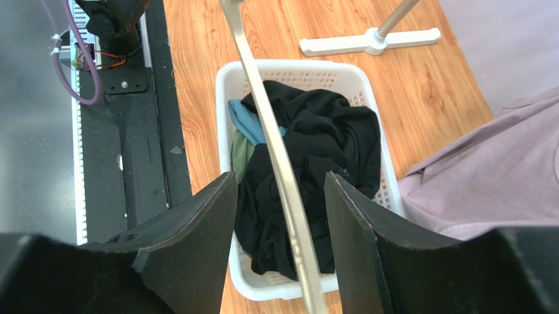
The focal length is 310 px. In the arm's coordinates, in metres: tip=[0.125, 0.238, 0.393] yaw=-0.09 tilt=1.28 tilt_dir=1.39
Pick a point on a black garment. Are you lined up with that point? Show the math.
Black garment: at (331, 137)
Spot straight below the gripper: (220, 238)
Gap right in the image ~ 0.135 m
Gap up in the image ~ 0.129 m
Image right, in the arm's axes = (cos(yaw), sin(yaw)) = (cos(-0.09), sin(-0.09)) = (0.996, -0.090)
Image up, in the arm's axes = (-sin(yaw), cos(yaw)) = (0.090, 0.996)
Move = gap right * image right + gap up * image up = 0.135 * (0.996, -0.090) + 0.129 * (0.090, 0.996) = (0.146, 0.116) m
New position = tip + move = (0.125, 0.238) + (0.146, 0.116) = (0.271, 0.354) m
Distance to move = sqrt(0.146**2 + 0.116**2) = 0.186 m
Lined up (within 0.02 m)? 0.186 >= 0.02, so no
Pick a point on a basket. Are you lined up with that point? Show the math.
Basket: at (308, 75)
Spot straight below the gripper: (220, 238)
Gap right in the image ~ 0.123 m
Gap up in the image ~ 0.262 m
Image right, in the arm's axes = (cos(yaw), sin(yaw)) = (cos(-0.09), sin(-0.09)) = (0.996, -0.090)
Image up, in the arm's axes = (-sin(yaw), cos(yaw)) = (0.090, 0.996)
Move = gap right * image right + gap up * image up = 0.123 * (0.996, -0.090) + 0.262 * (0.090, 0.996) = (0.146, 0.250) m
New position = tip + move = (0.125, 0.238) + (0.146, 0.250) = (0.271, 0.488) m
Distance to move = sqrt(0.146**2 + 0.250**2) = 0.290 m
Lined up (within 0.02 m)? 0.290 >= 0.02, so no
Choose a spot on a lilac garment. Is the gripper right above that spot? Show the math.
Lilac garment: at (507, 177)
Spot straight below the gripper: (220, 238)
Gap right in the image ~ 0.329 m
Gap up in the image ~ 0.059 m
Image right, in the arm's axes = (cos(yaw), sin(yaw)) = (cos(-0.09), sin(-0.09)) = (0.996, -0.090)
Image up, in the arm's axes = (-sin(yaw), cos(yaw)) = (0.090, 0.996)
Move = gap right * image right + gap up * image up = 0.329 * (0.996, -0.090) + 0.059 * (0.090, 0.996) = (0.333, 0.029) m
New position = tip + move = (0.125, 0.238) + (0.333, 0.029) = (0.458, 0.267) m
Distance to move = sqrt(0.333**2 + 0.029**2) = 0.334 m
Lined up (within 0.02 m)? 0.334 >= 0.02, so no
